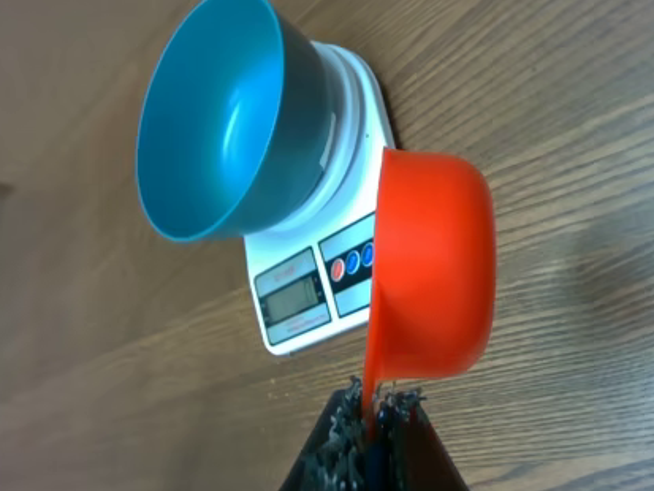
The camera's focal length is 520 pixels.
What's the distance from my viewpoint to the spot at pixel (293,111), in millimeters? I'd say 289 millimeters.
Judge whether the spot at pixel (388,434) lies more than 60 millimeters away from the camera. yep
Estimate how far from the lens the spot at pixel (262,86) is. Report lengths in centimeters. It's 39.7 centimeters away.
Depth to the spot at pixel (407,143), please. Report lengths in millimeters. 345 millimeters from the camera.
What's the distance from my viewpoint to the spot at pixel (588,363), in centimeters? 24.5 centimeters, roughly.
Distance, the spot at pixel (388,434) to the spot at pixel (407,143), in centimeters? They're about 29.0 centimeters apart.
